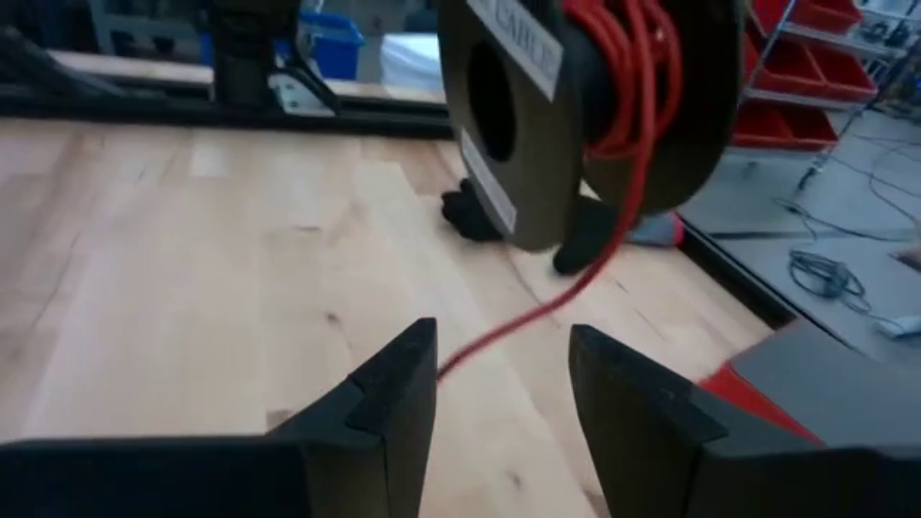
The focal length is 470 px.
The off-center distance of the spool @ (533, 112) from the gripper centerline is 2 mm right.
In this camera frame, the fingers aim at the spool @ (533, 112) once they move up.
